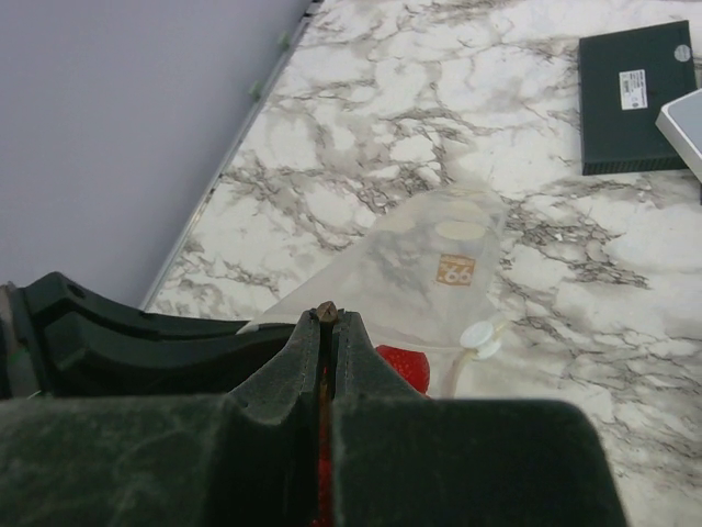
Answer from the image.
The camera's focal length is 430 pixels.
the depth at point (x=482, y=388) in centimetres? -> about 41.7cm
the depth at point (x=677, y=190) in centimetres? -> about 40.9cm
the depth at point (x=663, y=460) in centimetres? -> about 34.8cm
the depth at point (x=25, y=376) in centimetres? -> about 12.3cm
